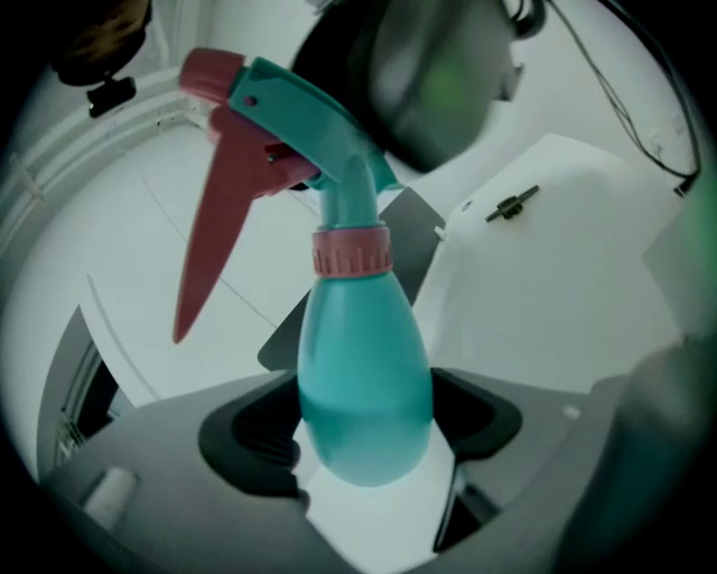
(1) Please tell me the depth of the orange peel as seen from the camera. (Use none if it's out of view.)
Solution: none
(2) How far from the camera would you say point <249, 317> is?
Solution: 0.50 m
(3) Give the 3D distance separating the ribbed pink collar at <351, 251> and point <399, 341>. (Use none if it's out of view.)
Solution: 0.05 m
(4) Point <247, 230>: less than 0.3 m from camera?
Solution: No
